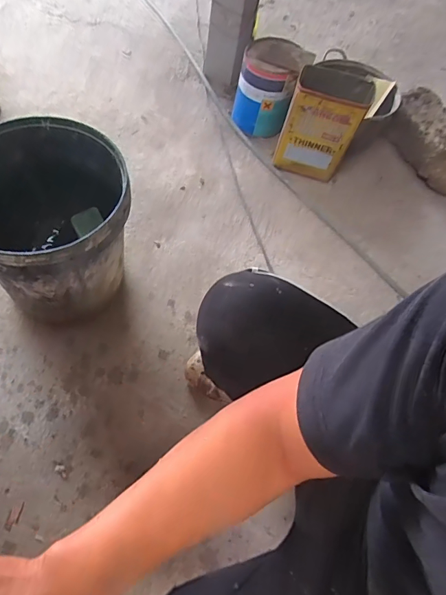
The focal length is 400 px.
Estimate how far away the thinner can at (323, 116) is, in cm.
107.3
